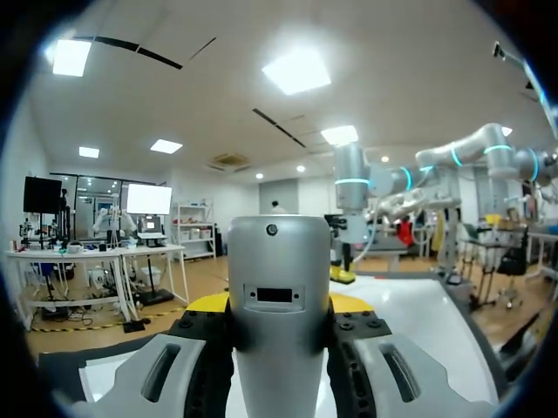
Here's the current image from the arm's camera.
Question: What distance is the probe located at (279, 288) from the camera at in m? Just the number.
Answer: 0.07

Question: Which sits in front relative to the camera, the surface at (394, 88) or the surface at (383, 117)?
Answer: surface at (394, 88)

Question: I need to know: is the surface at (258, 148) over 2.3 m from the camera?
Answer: Yes

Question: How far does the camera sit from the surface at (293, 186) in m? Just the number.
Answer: 5.86

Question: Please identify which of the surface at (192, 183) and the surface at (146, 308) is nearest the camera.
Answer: surface at (146, 308)

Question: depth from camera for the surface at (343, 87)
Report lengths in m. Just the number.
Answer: 1.82

